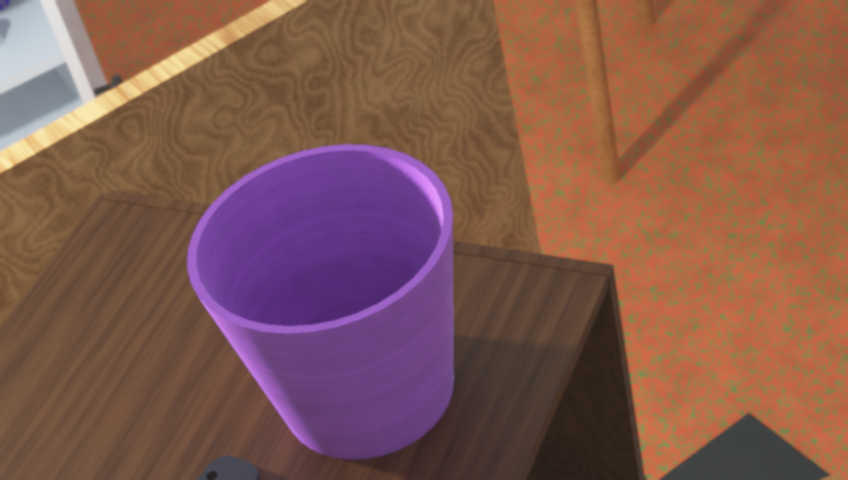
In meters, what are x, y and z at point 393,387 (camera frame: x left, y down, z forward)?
(0.010, 0.048, 0.522)

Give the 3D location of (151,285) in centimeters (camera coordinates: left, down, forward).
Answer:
(10.7, 1.8, 63.5)

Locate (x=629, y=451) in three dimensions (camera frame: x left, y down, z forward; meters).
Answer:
(-0.084, 0.087, 0.661)

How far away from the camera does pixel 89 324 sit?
625 mm

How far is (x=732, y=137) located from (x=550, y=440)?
1774 mm

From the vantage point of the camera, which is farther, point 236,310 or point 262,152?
point 262,152

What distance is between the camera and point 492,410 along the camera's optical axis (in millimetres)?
555

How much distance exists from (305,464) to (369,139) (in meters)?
0.641

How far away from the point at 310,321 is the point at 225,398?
0.136 feet

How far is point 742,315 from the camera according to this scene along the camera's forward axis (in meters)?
2.129

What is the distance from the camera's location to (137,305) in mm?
628

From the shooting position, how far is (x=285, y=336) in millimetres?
491

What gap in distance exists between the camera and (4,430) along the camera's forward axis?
59.2 centimetres

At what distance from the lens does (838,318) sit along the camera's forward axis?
209.4 centimetres

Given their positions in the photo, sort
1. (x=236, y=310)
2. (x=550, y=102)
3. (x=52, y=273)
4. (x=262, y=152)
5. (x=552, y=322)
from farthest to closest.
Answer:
1. (x=550, y=102)
2. (x=262, y=152)
3. (x=52, y=273)
4. (x=552, y=322)
5. (x=236, y=310)

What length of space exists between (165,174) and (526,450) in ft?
1.942

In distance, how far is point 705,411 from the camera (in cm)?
202.4

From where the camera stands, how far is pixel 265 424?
1.870 ft

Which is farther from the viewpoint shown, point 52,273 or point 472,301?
point 52,273

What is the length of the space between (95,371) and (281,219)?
10.4cm

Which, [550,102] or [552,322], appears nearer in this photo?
[552,322]

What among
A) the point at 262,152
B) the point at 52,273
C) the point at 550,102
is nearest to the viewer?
the point at 52,273

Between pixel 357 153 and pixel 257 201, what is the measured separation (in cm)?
3.8
